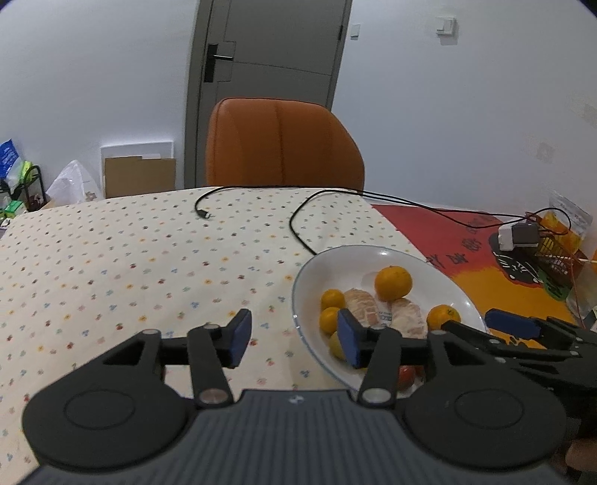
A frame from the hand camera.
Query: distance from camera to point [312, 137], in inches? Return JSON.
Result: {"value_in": 27.6}
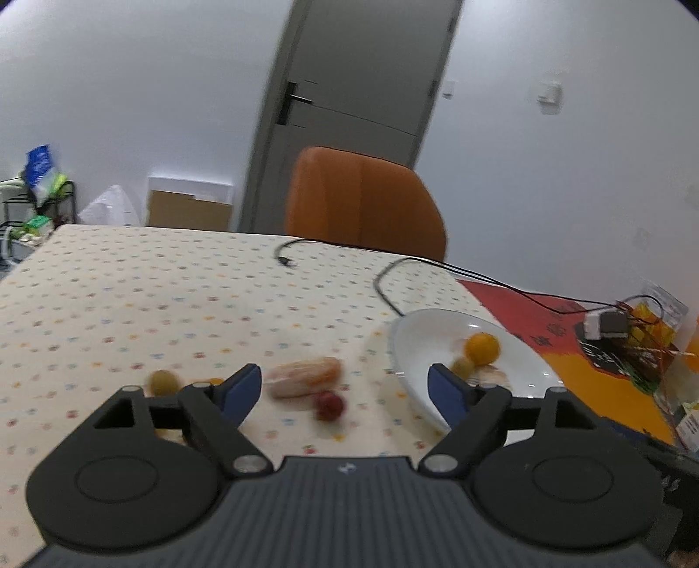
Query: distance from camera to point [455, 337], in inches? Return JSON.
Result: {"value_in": 14.4}
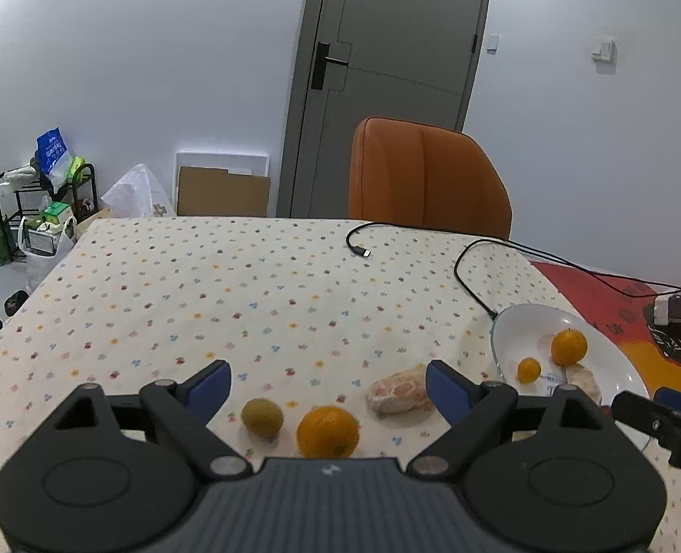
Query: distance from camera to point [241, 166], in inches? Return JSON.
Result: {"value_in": 61.6}
